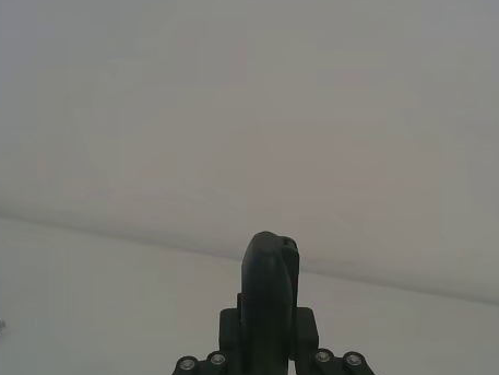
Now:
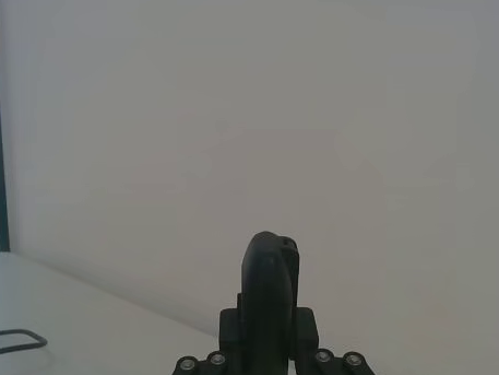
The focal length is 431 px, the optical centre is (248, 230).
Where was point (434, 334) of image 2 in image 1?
[322, 204]
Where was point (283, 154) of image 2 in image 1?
[176, 64]
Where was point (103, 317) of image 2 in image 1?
[34, 243]
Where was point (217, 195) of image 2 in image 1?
[122, 112]
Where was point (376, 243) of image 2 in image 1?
[267, 134]
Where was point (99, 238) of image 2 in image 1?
[16, 173]
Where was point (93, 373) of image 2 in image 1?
[35, 285]
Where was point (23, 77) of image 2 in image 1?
out of view
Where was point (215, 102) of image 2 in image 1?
[104, 20]
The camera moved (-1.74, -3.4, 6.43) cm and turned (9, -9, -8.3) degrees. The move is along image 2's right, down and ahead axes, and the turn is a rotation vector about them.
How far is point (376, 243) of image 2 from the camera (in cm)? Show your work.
Same point in image 1: (267, 134)
Lens distortion: small
Corrected for the turn = (267, 134) rotated by (-9, 9, 8.3) degrees = (344, 210)
Disparity in y = 210 - 243 = -33 px
Pixels from centre = 210 - 230 = -20 px
Depth = (focal length * move down - pixels from centre * move ahead) / disparity = (431 * (-3.4) - (-20) * 6.43) / (-33) = (-1465.4 - (-128.6)) / (-33) = -1336.8 / (-33) = 40.5 cm
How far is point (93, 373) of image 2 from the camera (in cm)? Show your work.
Same point in image 1: (35, 285)
Lens distortion: small
Corrected for the turn = (35, 285) rotated by (-9, 9, 8.3) degrees = (99, 324)
Disparity in y = 324 - 373 = -49 px
Pixels from centre = 324 - 230 = 94 px
Depth = (focal length * move down - pixels from centre * move ahead) / disparity = (431 * (-3.4) - 94 * 6.43) / (-49) = (-1465.4 - 604.42) / (-49) = -2069.82 / (-49) = 42.2 cm
